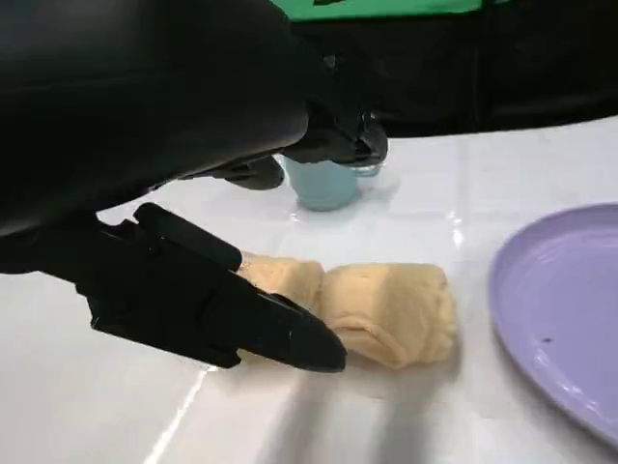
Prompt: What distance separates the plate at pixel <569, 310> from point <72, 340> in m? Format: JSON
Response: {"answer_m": 0.404}

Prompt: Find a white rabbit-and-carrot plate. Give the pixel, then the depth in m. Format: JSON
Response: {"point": null, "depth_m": null}

